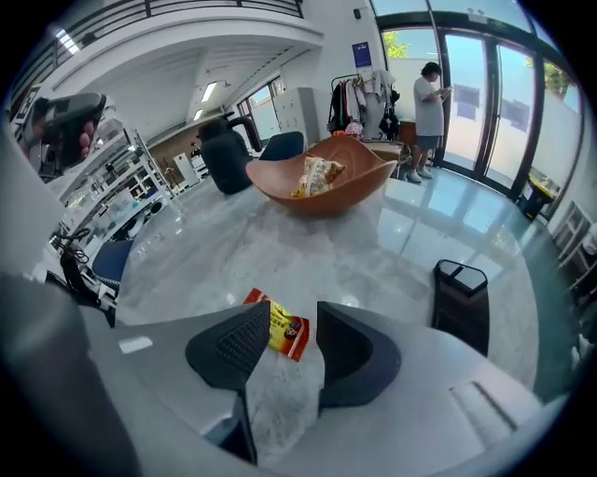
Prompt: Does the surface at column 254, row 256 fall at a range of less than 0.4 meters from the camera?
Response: Yes.

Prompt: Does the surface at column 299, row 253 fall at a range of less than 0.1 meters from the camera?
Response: No.

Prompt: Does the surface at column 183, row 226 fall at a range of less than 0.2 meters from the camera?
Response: No.

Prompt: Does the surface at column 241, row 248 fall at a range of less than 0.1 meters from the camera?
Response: No.

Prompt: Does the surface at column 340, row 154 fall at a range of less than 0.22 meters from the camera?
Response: No.

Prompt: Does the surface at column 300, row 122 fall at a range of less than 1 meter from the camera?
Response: No.

